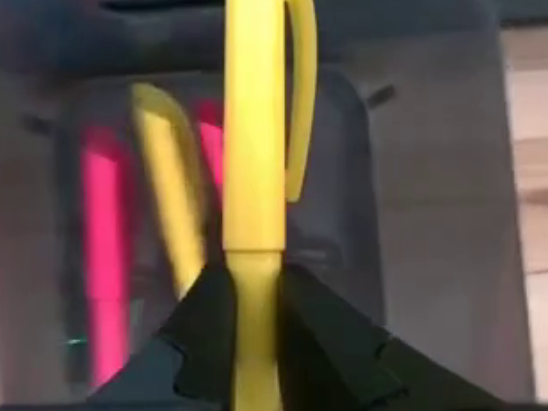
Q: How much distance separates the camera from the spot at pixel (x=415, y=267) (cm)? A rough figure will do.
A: ~23 centimeters
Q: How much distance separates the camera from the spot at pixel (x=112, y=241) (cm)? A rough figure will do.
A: ~20 centimeters
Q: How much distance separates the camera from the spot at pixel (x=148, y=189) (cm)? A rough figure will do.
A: ~21 centimeters
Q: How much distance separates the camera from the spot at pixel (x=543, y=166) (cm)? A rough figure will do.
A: ~24 centimeters
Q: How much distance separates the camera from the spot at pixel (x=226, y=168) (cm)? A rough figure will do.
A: ~10 centimeters
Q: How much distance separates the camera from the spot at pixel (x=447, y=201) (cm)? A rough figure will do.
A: ~23 centimeters
